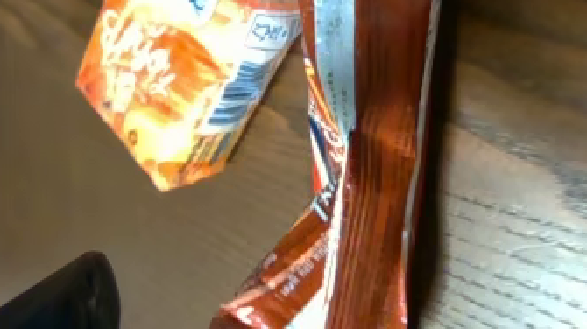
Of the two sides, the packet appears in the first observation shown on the left.
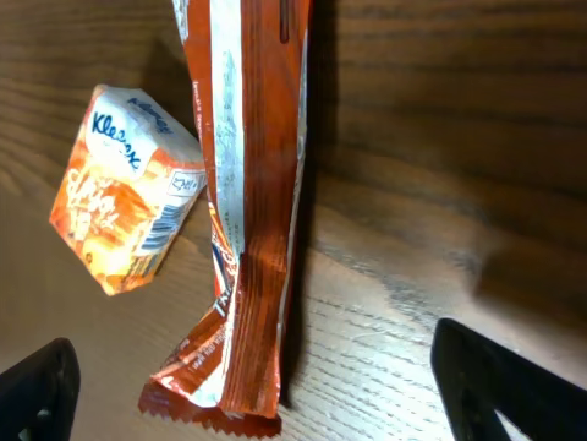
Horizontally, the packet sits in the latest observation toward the left.
